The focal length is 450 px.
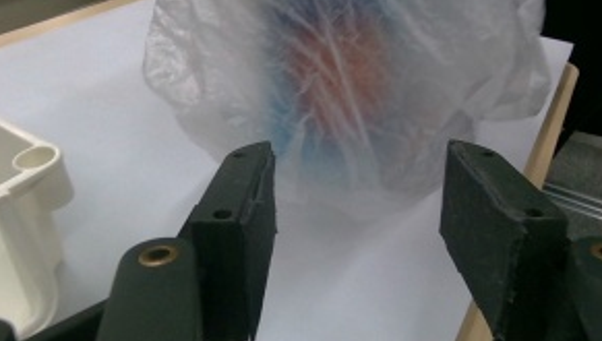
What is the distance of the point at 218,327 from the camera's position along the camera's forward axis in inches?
3.11

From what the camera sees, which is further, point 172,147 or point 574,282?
point 172,147

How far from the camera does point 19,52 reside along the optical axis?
45.1cm

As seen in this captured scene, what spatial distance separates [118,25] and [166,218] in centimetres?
31.4

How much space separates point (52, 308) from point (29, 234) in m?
0.04

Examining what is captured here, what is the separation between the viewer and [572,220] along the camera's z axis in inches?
47.62

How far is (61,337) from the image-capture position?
0.212 feet

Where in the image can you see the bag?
(344, 36)

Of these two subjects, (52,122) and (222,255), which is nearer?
(222,255)

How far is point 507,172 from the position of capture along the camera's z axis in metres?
0.09

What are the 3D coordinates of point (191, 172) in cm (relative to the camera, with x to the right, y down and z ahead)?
(-7.7, 0.1, 32.1)

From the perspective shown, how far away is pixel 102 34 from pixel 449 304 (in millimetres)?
444

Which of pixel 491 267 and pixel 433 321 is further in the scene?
pixel 433 321

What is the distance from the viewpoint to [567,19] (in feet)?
3.87

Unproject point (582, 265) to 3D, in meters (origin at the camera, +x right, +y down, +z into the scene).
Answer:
(0.041, 0.014, 0.064)

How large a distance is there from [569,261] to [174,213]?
254mm

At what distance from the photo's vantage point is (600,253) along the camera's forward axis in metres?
0.07

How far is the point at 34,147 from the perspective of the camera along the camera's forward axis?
0.20m
